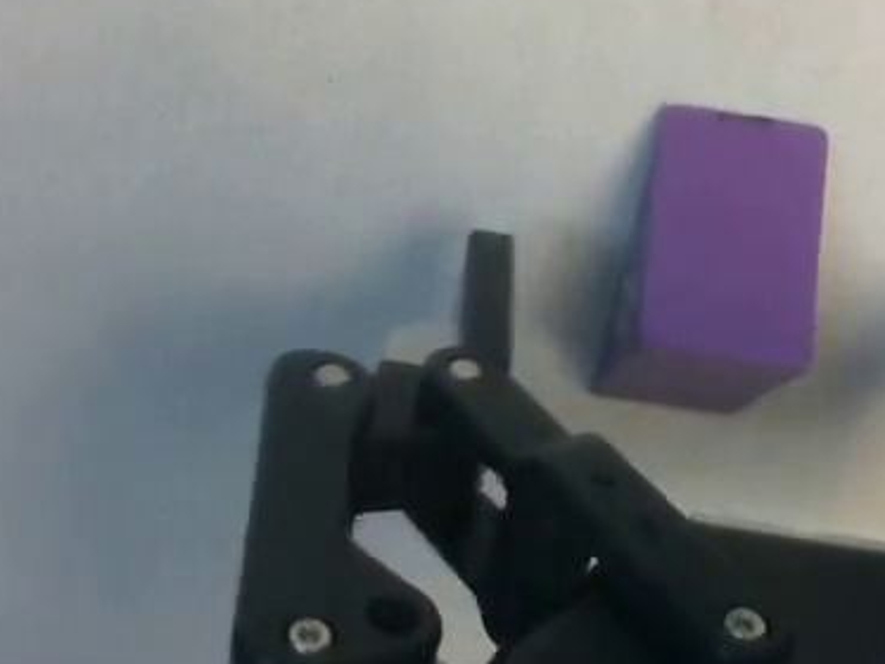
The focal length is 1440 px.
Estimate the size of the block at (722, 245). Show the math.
Physical size ~ 5.3 cm
Edge pixels: (696, 408), (743, 115)
Apparent size = sqrt((743 - 696)**2 + (408 - 115)**2) = 297 px
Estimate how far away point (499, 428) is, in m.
0.171
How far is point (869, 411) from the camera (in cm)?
27.6
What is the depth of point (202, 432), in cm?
27.8
